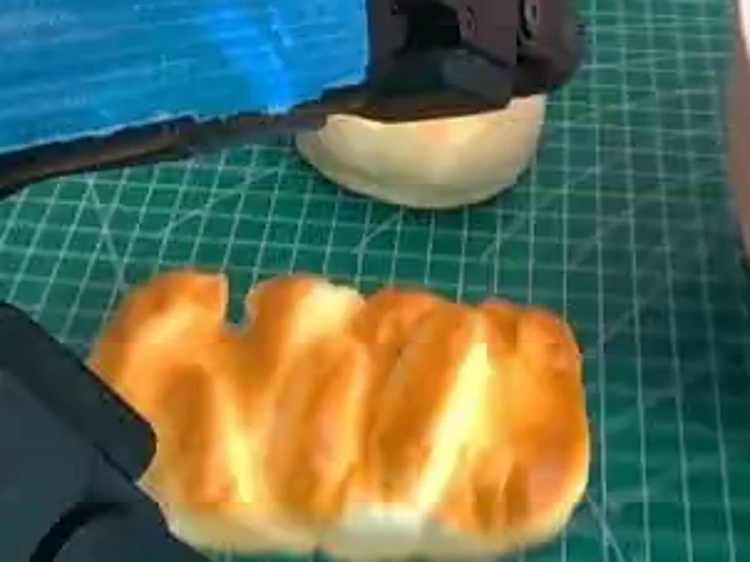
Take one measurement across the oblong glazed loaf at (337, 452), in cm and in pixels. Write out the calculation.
Physical size ~ 5.9 cm
Opposite edges: (330, 556), (350, 286)
Apparent size = sqrt((350 - 330)**2 + (556 - 286)**2) = 271 px
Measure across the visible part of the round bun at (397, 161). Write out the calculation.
Physical size ~ 6.4 cm
Opposite edges: (316, 170), (538, 147)
Apparent size = sqrt((538 - 316)**2 + (170 - 147)**2) = 223 px
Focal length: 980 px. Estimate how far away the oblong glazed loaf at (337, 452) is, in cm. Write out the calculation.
Distance from the camera = focal length * physical size / apparent size = 980 * 5.9 / 271 = 21.3 cm
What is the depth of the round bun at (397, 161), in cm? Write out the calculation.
Distance from the camera = focal length * physical size / apparent size = 980 * 6.4 / 223 = 28.1 cm
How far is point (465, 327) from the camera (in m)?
0.208
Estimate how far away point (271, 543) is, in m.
0.206
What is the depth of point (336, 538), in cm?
20.1
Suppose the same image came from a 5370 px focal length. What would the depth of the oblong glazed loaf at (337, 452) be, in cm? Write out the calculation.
Distance from the camera = focal length * physical size / apparent size = 5370 * 5.9 / 271 = 116.9 cm
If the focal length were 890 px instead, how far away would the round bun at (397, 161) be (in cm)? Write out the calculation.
Distance from the camera = focal length * physical size / apparent size = 890 * 6.4 / 223 = 25.5 cm
